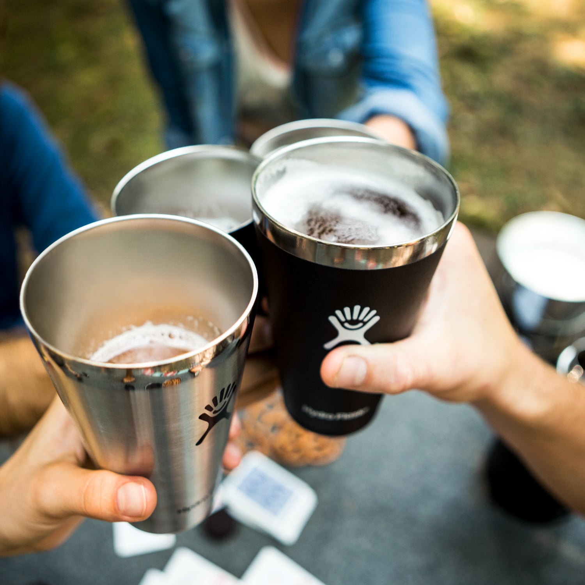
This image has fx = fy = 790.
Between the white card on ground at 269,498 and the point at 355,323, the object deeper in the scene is the white card on ground at 269,498.
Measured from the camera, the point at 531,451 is 57.7cm away.
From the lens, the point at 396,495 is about 63.0cm away.
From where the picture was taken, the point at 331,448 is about 63.3cm away.
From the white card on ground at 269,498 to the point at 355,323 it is 27.1cm.
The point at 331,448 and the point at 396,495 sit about 6.4cm from each other.
